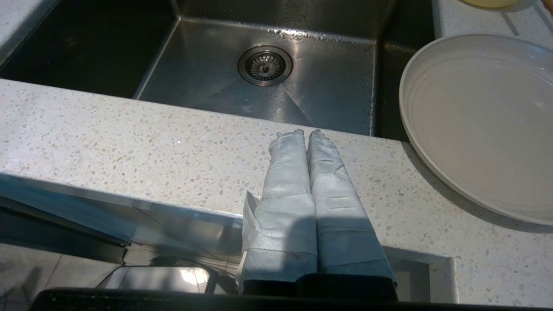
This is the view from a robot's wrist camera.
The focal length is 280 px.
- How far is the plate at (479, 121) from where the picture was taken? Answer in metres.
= 0.254
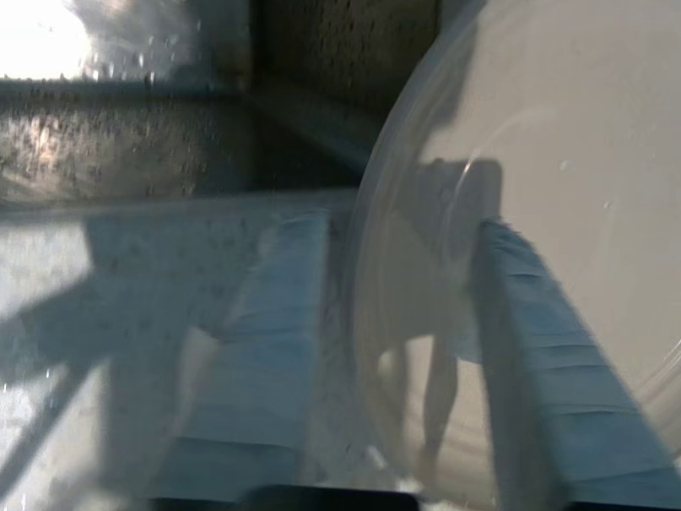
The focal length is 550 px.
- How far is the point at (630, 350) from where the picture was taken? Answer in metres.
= 0.203
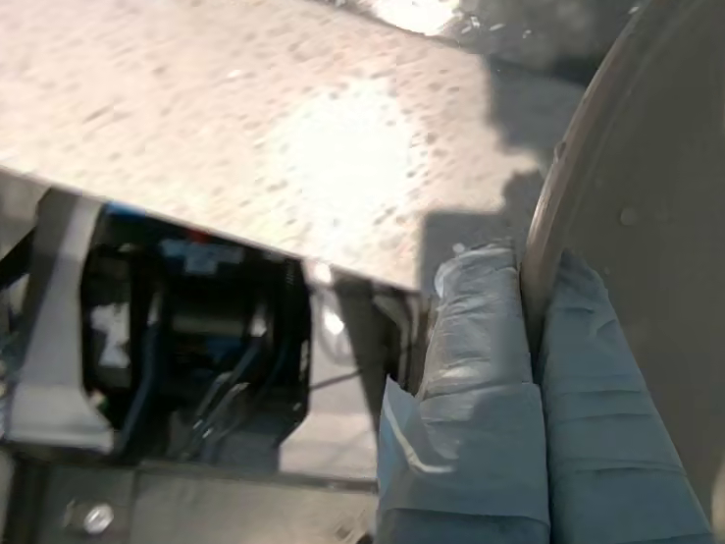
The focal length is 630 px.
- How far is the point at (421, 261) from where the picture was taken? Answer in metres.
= 0.265
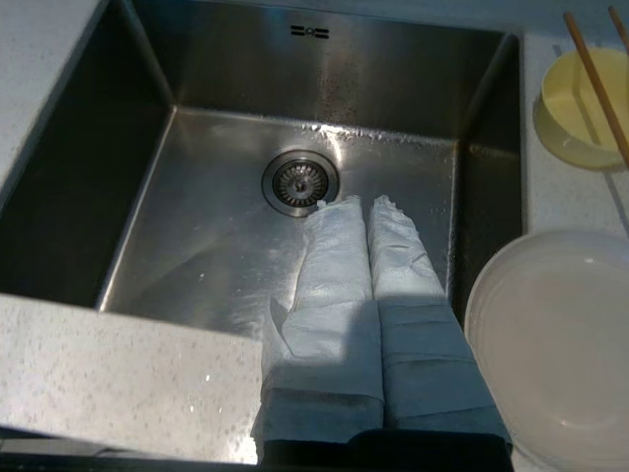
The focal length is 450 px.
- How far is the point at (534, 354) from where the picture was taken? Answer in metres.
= 0.352
